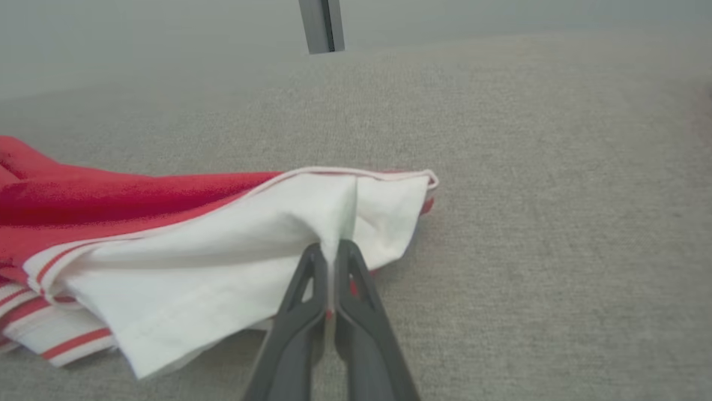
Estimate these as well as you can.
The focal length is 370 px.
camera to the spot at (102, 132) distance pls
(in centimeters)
Roughly 27.5cm.

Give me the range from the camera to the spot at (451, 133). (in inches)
Roughly 8.7in.

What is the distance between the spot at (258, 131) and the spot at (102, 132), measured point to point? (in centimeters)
Roughly 13.7cm.

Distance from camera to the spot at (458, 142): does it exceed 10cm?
Yes.

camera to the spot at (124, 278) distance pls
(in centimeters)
Roughly 11.6cm.

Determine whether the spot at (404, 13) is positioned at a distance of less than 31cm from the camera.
No.

